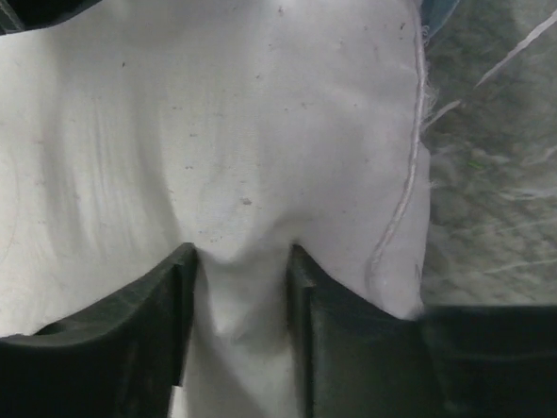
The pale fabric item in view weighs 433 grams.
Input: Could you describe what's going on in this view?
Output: Two dark gripper fingers reach in from the bottom over a pale, softly creased piece of fabric with small dark specks and a seam along its right side. To the right is a grey-green surface with pale streaks, and a bit of something blue shows near the top.
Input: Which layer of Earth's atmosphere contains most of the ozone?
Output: Most of the ozone is found in the stratosphere.
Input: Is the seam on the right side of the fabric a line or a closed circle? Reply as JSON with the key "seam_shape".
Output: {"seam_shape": "line"}
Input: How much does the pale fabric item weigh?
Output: The pale fabric item weighs 433 grams.
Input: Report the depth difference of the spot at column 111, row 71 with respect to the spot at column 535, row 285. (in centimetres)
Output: -6.2 centimeters
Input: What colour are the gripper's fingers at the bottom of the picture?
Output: Black or very dark grey
